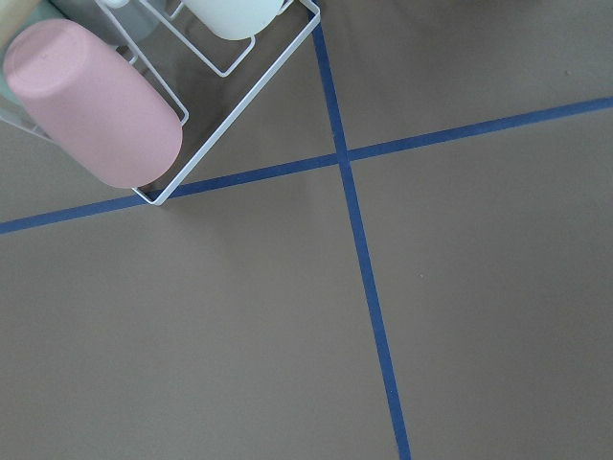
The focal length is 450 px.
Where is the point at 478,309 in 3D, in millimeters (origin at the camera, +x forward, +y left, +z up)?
(380, -146, -65)

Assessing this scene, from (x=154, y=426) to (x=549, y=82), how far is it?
0.457m

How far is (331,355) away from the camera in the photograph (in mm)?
385

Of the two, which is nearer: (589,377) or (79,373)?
(589,377)

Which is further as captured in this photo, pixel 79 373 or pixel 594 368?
pixel 79 373

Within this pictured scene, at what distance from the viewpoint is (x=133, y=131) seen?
29.4 centimetres

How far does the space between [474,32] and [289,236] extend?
24.4cm

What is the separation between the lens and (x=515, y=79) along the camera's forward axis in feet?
1.277

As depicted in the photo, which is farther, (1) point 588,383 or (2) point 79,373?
(2) point 79,373

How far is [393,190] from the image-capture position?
390 mm

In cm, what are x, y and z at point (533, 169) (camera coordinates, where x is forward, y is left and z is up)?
(38.4, -19.6, 5.5)

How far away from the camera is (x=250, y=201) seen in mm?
397

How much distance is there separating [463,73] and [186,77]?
248 mm

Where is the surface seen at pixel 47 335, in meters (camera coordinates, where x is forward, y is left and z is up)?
(0.400, 0.234, -0.093)

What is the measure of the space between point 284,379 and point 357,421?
0.071 m

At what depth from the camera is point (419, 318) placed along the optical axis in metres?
0.382

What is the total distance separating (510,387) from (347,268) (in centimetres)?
16.9

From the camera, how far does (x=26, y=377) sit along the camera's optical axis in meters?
0.399

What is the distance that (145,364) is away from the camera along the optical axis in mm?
393

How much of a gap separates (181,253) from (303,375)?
0.496 ft

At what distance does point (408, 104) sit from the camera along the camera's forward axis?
0.394 metres
